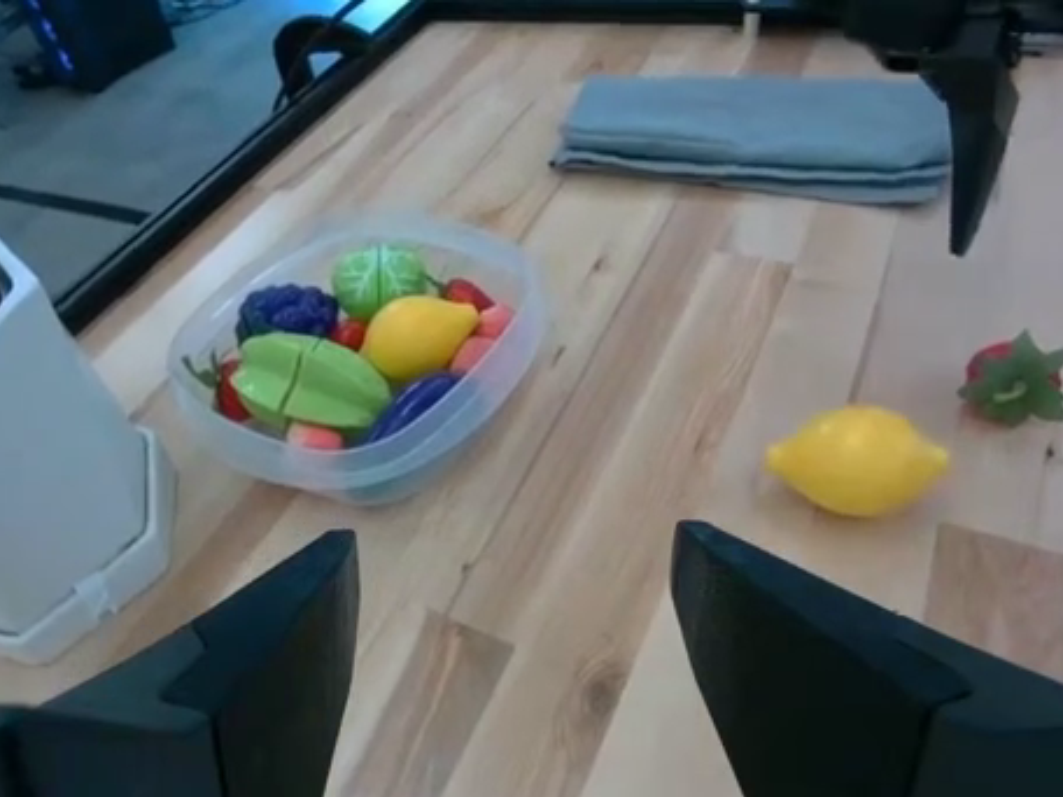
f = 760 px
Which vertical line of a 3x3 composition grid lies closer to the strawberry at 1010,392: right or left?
Right.
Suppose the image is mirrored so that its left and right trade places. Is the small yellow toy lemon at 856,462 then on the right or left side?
Left.
